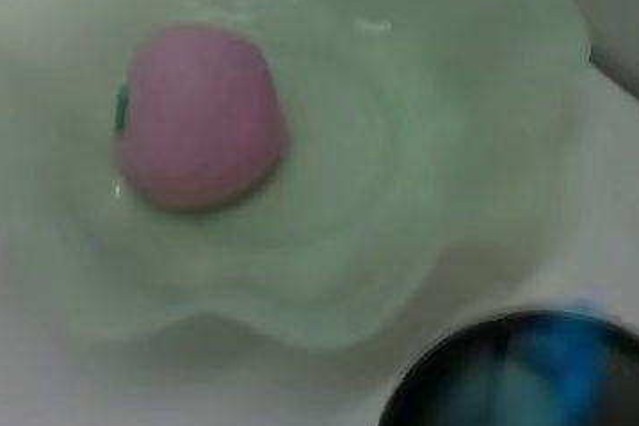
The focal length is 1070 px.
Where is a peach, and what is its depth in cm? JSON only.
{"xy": [198, 118], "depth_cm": 35.7}
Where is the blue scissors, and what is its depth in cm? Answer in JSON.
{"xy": [554, 384], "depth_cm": 26.5}
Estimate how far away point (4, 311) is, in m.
0.370
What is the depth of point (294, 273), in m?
0.376
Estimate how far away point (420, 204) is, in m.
0.390
